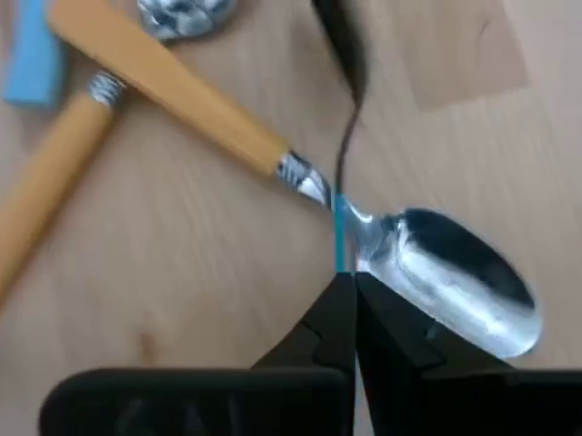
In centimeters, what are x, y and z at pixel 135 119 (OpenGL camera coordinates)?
(-5.6, 3.6, -14.5)

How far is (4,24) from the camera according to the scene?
0.15 meters

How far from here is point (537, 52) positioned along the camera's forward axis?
0.487 ft

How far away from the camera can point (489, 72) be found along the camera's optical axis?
0.15 meters

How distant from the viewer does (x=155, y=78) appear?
13.8cm

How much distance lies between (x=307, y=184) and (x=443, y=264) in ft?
0.17

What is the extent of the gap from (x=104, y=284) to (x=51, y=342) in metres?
0.03

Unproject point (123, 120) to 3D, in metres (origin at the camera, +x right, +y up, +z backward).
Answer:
(-0.060, 0.035, -0.145)

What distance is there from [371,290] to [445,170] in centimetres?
7.2

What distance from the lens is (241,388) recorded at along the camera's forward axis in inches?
1.37

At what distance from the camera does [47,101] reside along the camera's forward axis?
0.14m

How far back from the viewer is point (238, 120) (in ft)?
0.44

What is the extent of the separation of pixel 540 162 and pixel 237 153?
112mm

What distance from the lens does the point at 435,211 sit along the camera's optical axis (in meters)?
0.14
